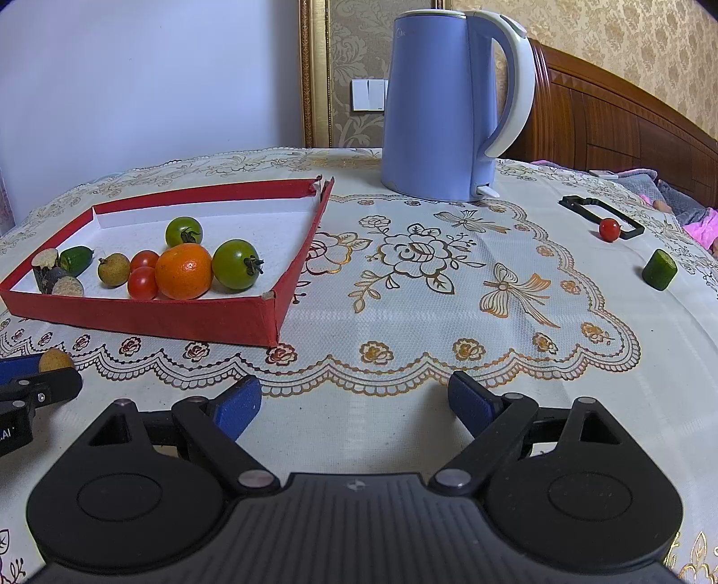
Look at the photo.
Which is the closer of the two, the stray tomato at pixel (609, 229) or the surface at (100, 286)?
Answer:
The surface at (100, 286)
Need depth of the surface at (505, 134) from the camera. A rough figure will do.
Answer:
0.29m
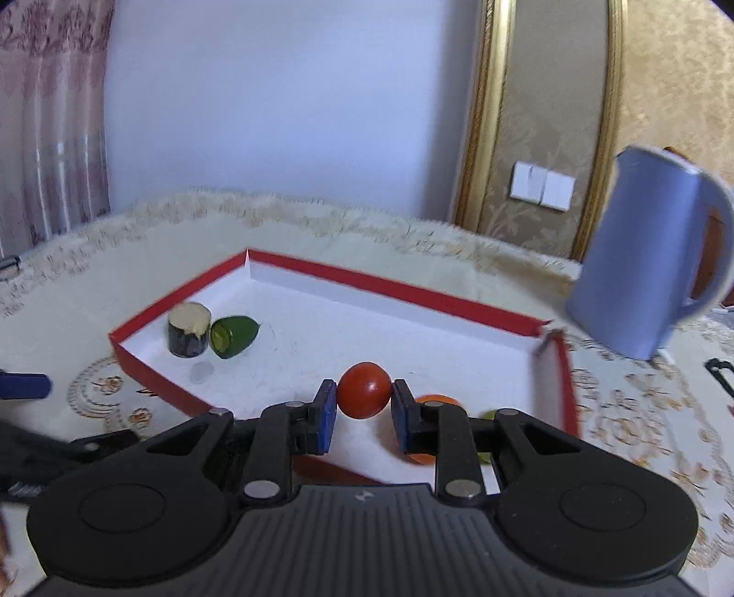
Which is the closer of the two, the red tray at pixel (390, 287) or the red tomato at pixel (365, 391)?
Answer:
The red tomato
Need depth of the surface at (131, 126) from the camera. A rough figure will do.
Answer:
0.86m
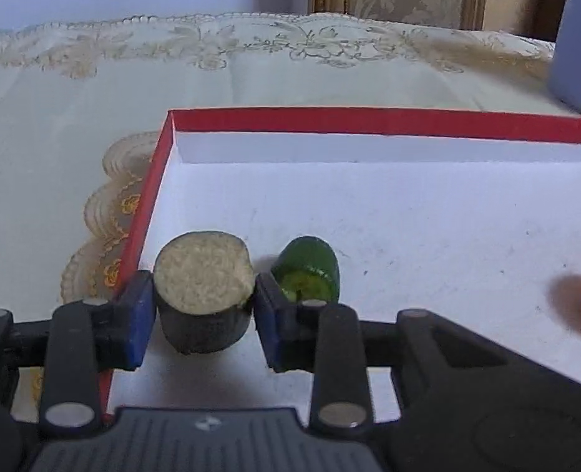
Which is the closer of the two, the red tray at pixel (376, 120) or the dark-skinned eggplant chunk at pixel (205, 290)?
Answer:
The dark-skinned eggplant chunk
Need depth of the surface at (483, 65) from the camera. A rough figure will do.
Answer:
0.45m
